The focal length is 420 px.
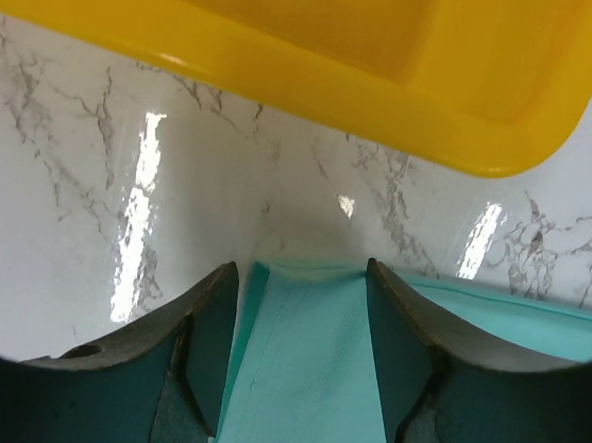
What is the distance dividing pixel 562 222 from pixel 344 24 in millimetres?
119

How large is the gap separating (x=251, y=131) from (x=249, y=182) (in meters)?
0.017

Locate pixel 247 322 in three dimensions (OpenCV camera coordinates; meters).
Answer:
(-0.019, 0.039, 0.160)

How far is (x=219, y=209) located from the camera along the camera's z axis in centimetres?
14.6

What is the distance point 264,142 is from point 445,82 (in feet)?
0.201

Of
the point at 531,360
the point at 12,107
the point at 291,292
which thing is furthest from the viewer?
the point at 291,292

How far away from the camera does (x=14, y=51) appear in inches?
4.82

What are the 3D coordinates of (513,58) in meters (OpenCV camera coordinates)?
(0.049, -0.036, 0.091)

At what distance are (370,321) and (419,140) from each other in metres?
0.085

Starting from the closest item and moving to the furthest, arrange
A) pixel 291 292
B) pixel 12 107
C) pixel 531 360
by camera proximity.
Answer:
pixel 531 360 → pixel 12 107 → pixel 291 292

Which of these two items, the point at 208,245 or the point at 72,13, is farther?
the point at 208,245

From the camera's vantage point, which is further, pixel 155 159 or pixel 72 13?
pixel 155 159

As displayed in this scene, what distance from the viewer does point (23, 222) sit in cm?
13.8

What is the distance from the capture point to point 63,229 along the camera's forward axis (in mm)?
141

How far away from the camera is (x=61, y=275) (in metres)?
0.146

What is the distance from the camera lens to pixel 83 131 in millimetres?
132

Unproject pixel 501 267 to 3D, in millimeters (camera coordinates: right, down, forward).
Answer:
(85, 19, 170)

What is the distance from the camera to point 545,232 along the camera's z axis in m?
0.168

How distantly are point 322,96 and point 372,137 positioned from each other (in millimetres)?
13

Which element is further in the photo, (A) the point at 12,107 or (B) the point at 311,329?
(B) the point at 311,329

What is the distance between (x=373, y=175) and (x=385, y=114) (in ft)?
0.229

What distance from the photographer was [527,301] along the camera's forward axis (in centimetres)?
17.7

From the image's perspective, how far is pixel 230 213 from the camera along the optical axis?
14.7cm
